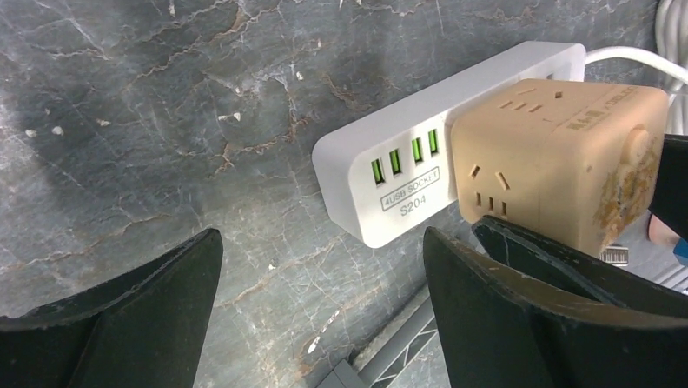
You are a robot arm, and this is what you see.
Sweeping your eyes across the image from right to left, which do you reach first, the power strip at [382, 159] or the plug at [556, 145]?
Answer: the plug
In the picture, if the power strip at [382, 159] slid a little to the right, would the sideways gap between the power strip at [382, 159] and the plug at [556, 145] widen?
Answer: no
